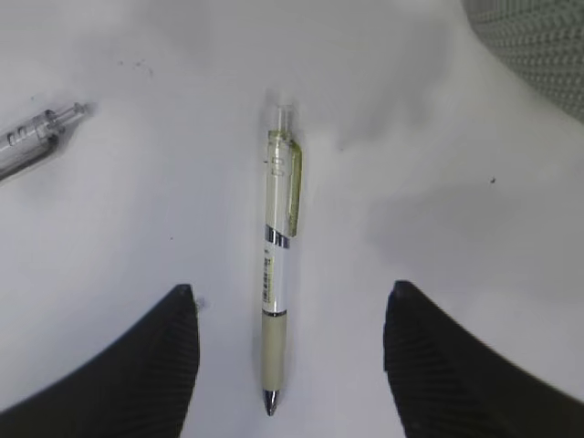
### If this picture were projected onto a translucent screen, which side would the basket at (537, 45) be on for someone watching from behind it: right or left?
left

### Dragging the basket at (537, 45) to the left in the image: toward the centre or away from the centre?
toward the centre

